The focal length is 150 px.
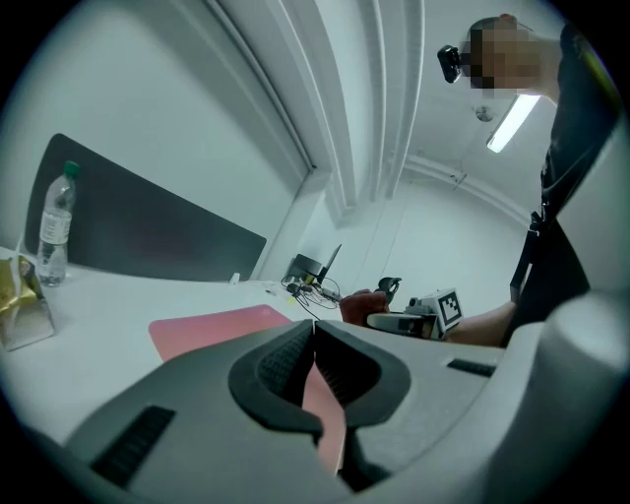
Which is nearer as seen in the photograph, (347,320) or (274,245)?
(347,320)

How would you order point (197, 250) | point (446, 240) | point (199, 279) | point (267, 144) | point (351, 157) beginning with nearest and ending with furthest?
1. point (197, 250)
2. point (199, 279)
3. point (267, 144)
4. point (351, 157)
5. point (446, 240)

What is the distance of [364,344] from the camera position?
0.230 feet

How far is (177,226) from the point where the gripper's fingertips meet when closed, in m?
0.460

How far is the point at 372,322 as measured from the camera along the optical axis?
0.767 feet

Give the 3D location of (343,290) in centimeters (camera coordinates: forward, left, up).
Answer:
(206.6, -39.5, -58.3)

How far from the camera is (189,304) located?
31.5 cm

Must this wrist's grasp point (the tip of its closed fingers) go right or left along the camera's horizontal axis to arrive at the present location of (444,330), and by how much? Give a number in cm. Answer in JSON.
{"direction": "right", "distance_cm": 21.2}

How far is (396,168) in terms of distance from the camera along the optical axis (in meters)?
1.164

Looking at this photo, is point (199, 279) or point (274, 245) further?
point (274, 245)

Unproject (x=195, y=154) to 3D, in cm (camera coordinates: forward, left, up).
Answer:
(45.7, 50.4, 40.5)

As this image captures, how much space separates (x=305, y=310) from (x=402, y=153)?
4.401ft

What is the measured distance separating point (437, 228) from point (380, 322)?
2.546m

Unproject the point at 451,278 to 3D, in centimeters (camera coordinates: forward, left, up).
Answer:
(179.8, -208.9, -42.8)

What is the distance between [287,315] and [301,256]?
63.7 centimetres

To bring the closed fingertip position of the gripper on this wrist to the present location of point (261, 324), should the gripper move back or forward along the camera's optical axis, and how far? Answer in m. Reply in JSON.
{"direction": "forward", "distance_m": 0.312}

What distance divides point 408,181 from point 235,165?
2618 millimetres

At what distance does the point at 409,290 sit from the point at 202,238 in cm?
235.0

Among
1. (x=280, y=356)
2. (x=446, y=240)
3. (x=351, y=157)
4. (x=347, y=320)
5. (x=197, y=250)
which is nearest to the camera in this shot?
(x=280, y=356)

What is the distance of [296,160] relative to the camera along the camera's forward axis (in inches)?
42.84

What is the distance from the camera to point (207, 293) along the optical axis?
0.416 metres

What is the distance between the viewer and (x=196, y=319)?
282 mm

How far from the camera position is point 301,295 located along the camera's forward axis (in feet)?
3.182

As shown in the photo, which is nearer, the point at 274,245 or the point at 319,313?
the point at 319,313

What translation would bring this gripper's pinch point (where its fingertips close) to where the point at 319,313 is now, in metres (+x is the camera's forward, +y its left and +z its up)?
(0.683, -0.014, -0.301)

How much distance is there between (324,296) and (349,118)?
4.910ft

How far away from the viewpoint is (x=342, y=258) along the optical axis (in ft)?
7.068
